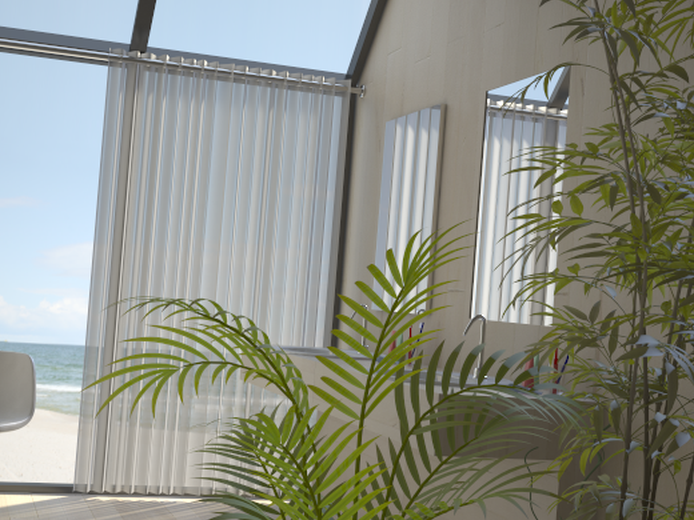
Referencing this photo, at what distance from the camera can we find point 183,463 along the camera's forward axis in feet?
18.3

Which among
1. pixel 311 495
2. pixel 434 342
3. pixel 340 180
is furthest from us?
pixel 340 180

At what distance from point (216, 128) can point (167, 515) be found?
6.03 feet

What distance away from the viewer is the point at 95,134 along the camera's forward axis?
15.6m

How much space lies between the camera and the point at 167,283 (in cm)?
561

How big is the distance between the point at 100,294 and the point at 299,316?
97cm

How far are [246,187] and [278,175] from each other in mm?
166

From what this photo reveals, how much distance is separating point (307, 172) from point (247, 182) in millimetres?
321

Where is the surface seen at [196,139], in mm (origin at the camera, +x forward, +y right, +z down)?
(5606, -714, -573)

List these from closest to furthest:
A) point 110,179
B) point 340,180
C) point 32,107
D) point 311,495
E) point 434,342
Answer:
point 311,495 < point 434,342 < point 110,179 < point 340,180 < point 32,107

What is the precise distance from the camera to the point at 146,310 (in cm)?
553

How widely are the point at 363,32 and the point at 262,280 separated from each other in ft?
4.32

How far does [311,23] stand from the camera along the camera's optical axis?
52.4 ft

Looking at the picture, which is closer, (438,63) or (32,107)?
(438,63)

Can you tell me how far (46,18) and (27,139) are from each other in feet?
5.31

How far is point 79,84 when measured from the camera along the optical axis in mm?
15562

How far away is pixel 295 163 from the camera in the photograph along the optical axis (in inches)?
229

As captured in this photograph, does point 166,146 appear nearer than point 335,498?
No

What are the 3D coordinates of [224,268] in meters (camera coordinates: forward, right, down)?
(5.66, -0.59, 0.04)

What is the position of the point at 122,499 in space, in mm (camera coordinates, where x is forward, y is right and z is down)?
(5516, -1055, 1123)

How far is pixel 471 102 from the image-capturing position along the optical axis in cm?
461

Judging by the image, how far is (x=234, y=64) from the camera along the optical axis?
5.66m

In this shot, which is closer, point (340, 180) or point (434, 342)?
point (434, 342)
